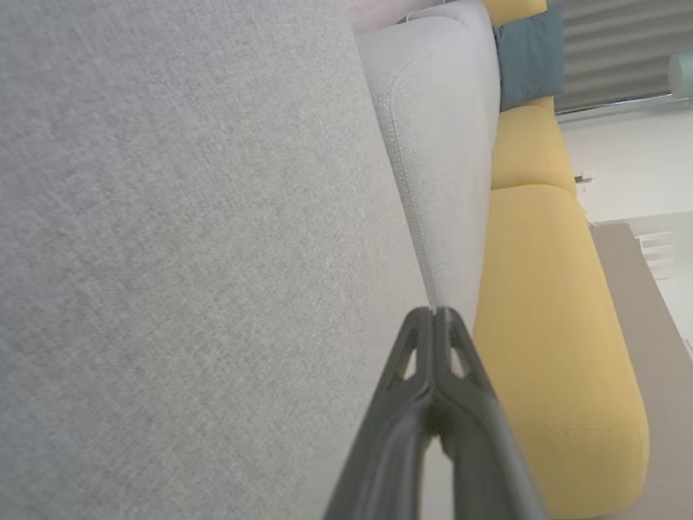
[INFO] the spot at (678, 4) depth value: 278.7 centimetres
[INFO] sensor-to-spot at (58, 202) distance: 13.9 centimetres
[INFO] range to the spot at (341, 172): 29.9 centimetres
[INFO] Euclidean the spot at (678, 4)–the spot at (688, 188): 189.2 centimetres
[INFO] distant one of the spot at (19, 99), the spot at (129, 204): the spot at (129, 204)
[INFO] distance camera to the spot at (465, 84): 104.4 centimetres
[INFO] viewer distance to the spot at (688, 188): 184.2 centimetres
